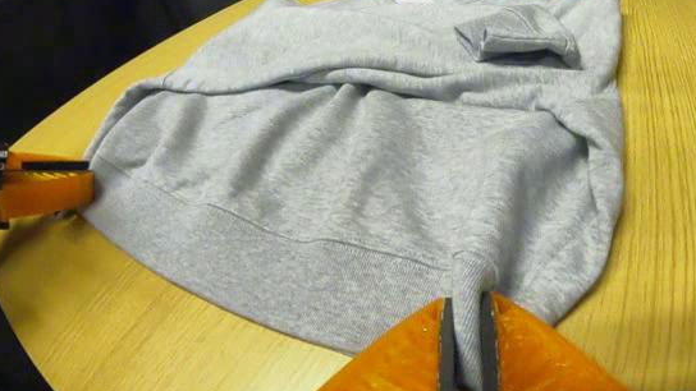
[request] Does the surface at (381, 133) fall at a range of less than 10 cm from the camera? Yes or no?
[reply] no
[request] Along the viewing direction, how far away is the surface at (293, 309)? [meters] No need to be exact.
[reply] ~0.18 m
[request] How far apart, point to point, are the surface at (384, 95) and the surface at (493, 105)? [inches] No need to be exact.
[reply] ~3 in
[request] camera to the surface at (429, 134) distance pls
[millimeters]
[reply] ~241 mm
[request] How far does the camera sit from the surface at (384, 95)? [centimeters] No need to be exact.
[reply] ~27 cm
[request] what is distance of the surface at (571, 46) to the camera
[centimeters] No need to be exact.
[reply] ~24 cm
